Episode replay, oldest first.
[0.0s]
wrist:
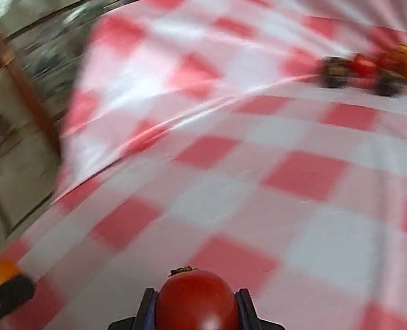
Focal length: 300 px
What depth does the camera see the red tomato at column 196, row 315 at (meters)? 0.095 meters
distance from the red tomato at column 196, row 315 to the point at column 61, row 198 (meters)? 0.296 meters
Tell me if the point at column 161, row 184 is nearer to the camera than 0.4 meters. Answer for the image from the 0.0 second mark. yes
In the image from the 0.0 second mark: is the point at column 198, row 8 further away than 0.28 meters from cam yes
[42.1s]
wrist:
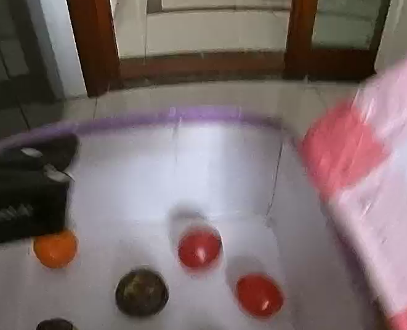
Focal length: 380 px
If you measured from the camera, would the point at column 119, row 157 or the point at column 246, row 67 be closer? the point at column 119, row 157
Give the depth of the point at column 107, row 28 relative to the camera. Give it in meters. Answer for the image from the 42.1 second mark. 1.277 meters
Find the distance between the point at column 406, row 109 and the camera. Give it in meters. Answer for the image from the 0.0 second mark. 0.279 meters
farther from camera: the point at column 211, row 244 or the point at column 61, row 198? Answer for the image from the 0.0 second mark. the point at column 61, row 198
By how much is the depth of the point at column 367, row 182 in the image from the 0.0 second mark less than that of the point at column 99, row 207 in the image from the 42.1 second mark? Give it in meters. 0.136 meters
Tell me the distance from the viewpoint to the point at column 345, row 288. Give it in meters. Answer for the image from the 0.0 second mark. 0.142 meters
